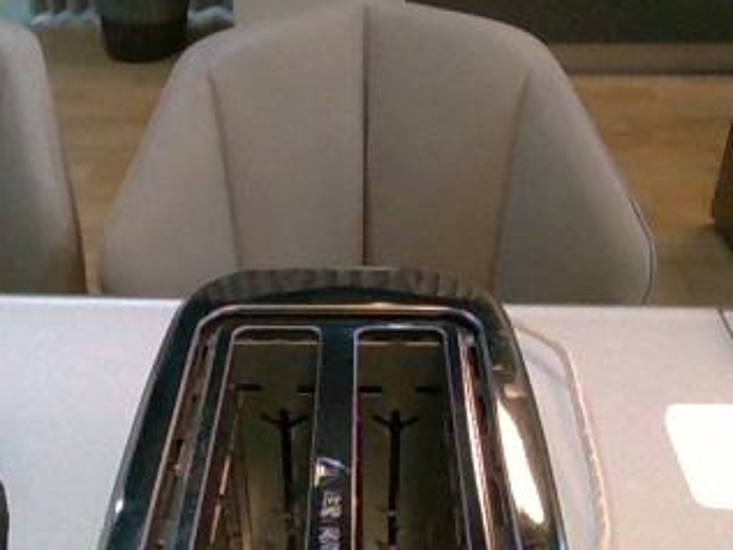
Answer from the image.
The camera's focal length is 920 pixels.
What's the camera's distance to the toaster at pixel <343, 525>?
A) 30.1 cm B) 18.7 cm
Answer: A
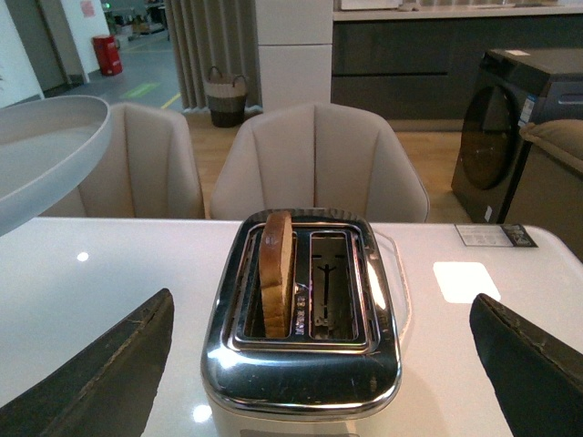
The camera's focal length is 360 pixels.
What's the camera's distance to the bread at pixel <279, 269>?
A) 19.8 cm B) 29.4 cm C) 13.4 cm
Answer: B
